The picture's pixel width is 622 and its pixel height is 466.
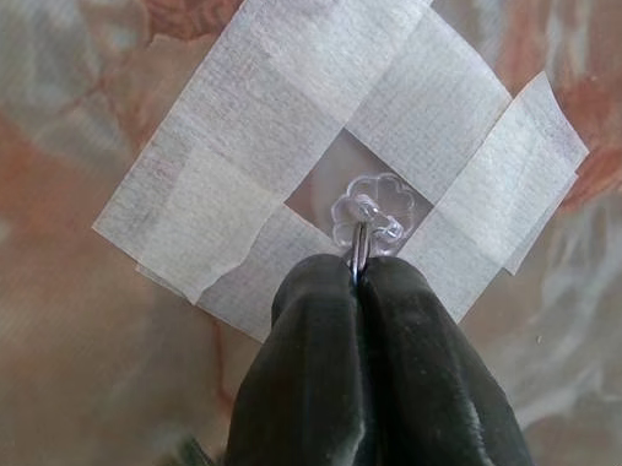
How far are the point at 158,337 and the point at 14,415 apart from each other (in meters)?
0.034

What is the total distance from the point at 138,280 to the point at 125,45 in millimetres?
47

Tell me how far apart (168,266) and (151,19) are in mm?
50

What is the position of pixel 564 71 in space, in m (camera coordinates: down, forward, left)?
(-0.042, 0.129, -0.066)

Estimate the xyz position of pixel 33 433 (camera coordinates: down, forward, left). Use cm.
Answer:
(4.5, 10.8, 6.1)

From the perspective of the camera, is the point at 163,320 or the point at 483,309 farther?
the point at 483,309

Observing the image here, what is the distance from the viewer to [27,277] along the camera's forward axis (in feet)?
0.322

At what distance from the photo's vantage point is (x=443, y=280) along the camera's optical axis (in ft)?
0.447

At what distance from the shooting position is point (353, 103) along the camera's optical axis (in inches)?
4.31

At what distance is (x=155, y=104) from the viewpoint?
0.319 feet

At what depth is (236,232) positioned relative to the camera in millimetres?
111

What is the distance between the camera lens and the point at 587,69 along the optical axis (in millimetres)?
131

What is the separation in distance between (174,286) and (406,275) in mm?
51

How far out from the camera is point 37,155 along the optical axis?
9.3cm

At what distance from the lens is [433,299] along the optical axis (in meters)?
0.087

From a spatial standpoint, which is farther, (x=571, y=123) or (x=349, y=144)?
(x=571, y=123)

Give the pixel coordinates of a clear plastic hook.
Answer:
(373, 209)

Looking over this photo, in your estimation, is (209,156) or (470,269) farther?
(470,269)
